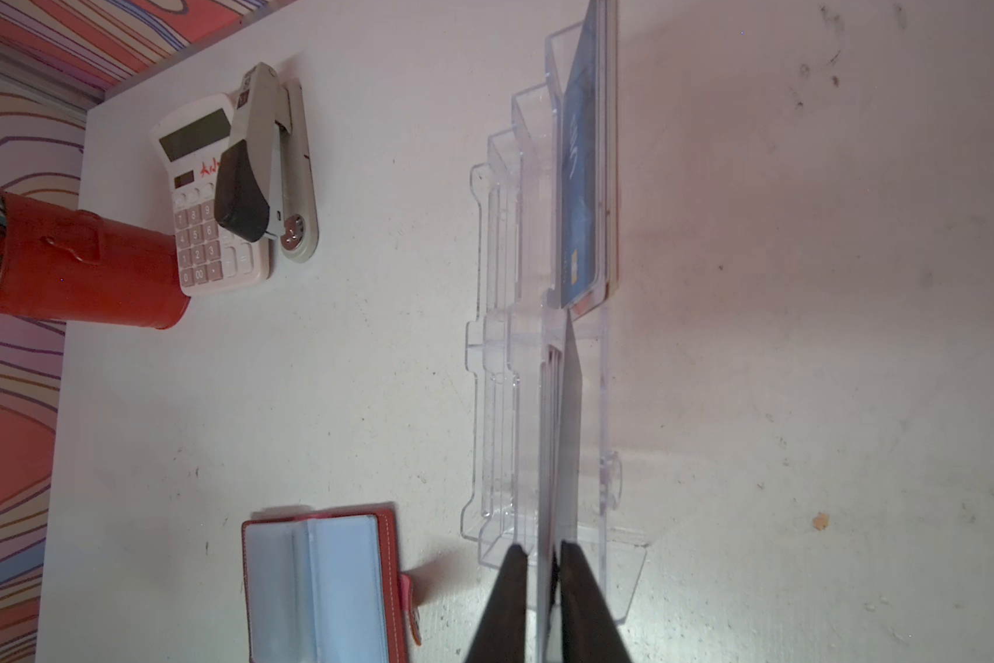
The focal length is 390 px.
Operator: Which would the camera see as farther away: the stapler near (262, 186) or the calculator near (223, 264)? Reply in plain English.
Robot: From the camera's viewpoint, the farther of the stapler near (262, 186) and the calculator near (223, 264) is the calculator.
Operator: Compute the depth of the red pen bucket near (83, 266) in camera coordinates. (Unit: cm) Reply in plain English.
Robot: Measured from the camera, the red pen bucket near (83, 266) is 32.2 centimetres away.
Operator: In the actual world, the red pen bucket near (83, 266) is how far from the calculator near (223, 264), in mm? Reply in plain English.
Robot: The 3D distance between the red pen bucket near (83, 266) and the calculator near (223, 264) comes to 100 millimetres.
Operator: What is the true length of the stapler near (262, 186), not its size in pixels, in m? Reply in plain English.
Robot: The actual length of the stapler near (262, 186) is close to 0.136 metres.
